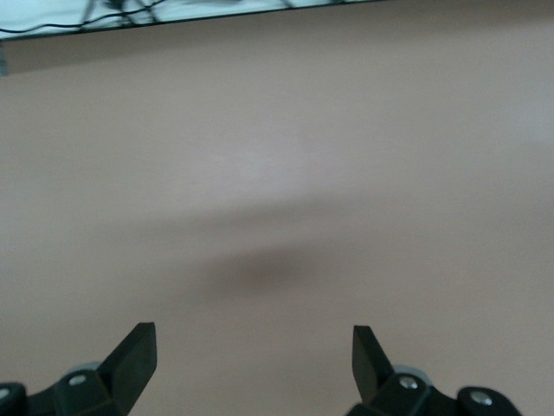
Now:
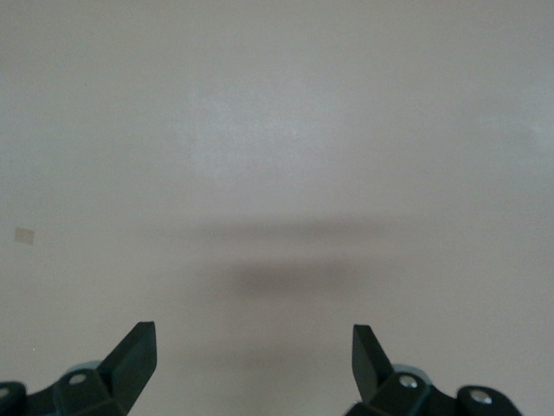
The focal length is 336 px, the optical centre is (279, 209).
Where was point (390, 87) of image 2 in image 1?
[511, 140]
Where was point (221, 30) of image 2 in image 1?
[334, 107]
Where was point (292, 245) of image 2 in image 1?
[430, 317]
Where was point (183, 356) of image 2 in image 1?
out of view
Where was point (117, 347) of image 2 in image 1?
on the gripper
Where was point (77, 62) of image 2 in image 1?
[187, 160]
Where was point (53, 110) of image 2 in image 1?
[166, 213]
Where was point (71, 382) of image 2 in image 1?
on the gripper
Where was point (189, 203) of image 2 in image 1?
[320, 290]
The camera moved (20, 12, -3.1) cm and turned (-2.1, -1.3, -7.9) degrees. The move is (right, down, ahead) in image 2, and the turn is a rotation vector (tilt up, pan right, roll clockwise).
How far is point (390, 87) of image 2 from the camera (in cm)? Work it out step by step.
Match in image 1: (511, 140)
Lens distortion: small
With the camera's turn undone = (511, 140) rotated by (2.1, 1.3, 7.9) degrees = (532, 160)
Parallax in x = 532 - 390 = 142 px
Pixels from centre = 532 - 279 = 253 px
Depth = (focal length · move right - pixels from centre · move ahead) / parallax = (336 · 20 - 253 · (-3.1)) / 142 = (6720 - (-784.3)) / 142 = 7504.3 / 142 = 52.8 cm
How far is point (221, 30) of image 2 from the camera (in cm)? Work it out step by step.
Match in image 1: (334, 107)
Lens distortion: small
With the camera's turn undone = (334, 107) rotated by (2.1, 1.3, 7.9) degrees = (357, 102)
Parallax in x = 357 - 221 = 136 px
Pixels from centre = 357 - 279 = 78 px
Depth = (focal length · move right - pixels from centre · move ahead) / parallax = (336 · 20 - 78 · (-3.1)) / 136 = (6720 - (-241.8)) / 136 = 6961.8 / 136 = 51.2 cm
